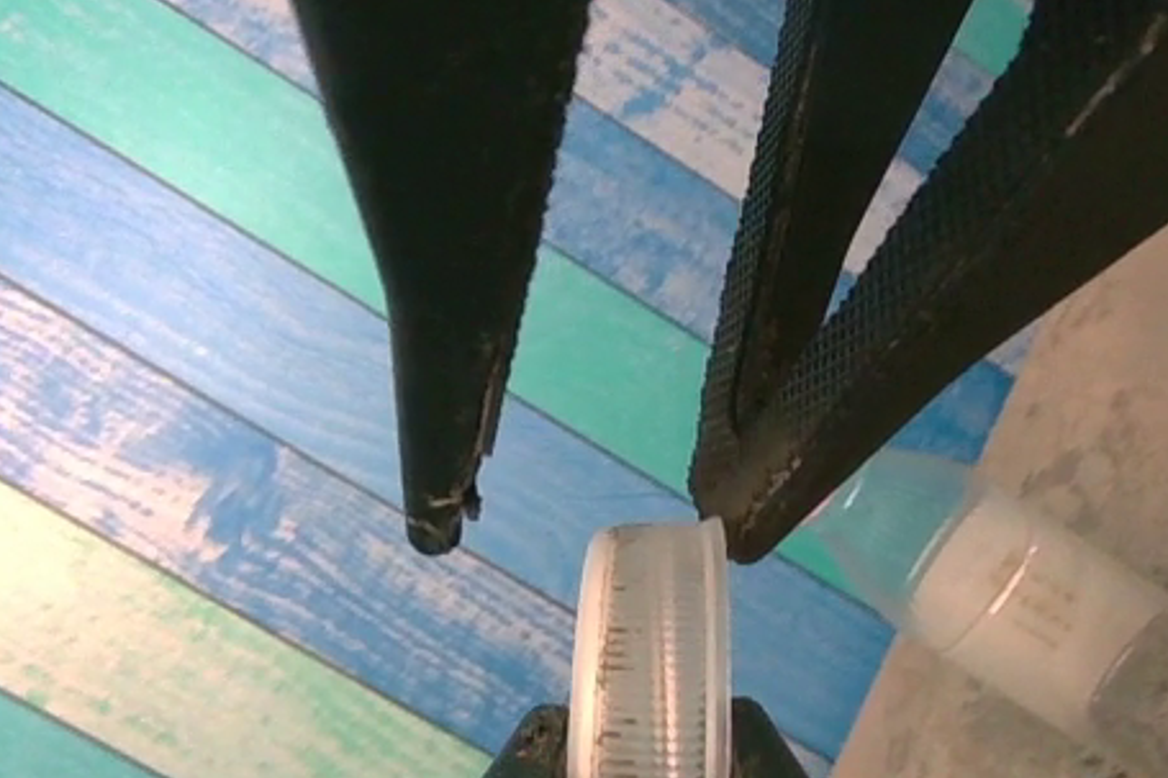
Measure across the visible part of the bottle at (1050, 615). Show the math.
Real span: about 5.9 cm
Edge pixels: (1002, 692), (1095, 546)
Apparent span = sqrt((1095 - 1002)^2 + (692 - 546)^2) = 173 px
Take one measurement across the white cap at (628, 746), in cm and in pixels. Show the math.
Real span: about 1.2 cm
Edge pixels: (569, 745), (728, 748)
Apparent span = sqrt((728 - 569)^2 + (748 - 745)^2) = 159 px
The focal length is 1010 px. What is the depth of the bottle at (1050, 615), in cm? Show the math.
Distance from the camera = focal length * real span / apparent span = 1010 * 5.9 / 173 = 34.4 cm
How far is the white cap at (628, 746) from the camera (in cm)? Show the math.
Distance from the camera = focal length * real span / apparent span = 1010 * 1.2 / 159 = 7.6 cm
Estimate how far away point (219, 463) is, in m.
0.576
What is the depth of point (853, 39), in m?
0.097
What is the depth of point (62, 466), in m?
0.558
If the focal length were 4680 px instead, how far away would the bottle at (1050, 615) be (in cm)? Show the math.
Distance from the camera = focal length * real span / apparent span = 4680 * 5.9 / 173 = 159.6 cm
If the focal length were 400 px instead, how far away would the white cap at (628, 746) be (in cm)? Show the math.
Distance from the camera = focal length * real span / apparent span = 400 * 1.2 / 159 = 3.0 cm
